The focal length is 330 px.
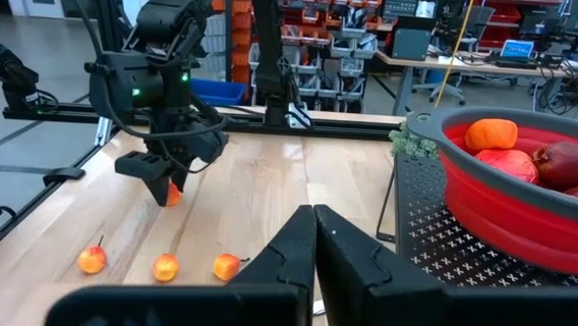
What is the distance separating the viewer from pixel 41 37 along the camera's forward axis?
461.3 cm

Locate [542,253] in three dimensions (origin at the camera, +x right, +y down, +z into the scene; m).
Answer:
(0.187, 0.066, 0.245)

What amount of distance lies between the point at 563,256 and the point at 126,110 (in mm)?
427

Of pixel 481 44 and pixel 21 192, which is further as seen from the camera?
pixel 481 44

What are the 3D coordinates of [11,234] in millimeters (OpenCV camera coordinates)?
(-376, 97, 430)

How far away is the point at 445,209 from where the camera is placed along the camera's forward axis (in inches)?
12.91

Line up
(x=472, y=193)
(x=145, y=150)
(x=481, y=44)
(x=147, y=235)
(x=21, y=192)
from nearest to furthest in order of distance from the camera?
(x=472, y=193), (x=147, y=235), (x=145, y=150), (x=21, y=192), (x=481, y=44)

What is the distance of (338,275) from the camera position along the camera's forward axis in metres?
0.07

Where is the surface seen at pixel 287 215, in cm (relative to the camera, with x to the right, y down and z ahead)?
(-0.3, 8.3, 52.2)

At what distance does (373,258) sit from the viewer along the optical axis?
0.221ft

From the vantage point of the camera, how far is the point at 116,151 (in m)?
0.66

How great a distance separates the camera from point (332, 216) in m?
0.09

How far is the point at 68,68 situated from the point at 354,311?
4.51 m

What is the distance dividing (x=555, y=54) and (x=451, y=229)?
3143mm

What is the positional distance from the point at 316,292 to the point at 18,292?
13.27 inches

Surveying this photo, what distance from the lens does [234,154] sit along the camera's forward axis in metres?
0.69

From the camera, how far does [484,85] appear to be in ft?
14.63

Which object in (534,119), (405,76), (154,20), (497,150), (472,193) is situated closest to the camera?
(472,193)

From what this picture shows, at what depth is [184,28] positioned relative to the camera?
0.41 meters

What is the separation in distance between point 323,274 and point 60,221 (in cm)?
50.7

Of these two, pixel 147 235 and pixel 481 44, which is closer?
pixel 147 235

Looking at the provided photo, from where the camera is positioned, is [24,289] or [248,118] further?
[248,118]

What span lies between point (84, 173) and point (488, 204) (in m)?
0.61
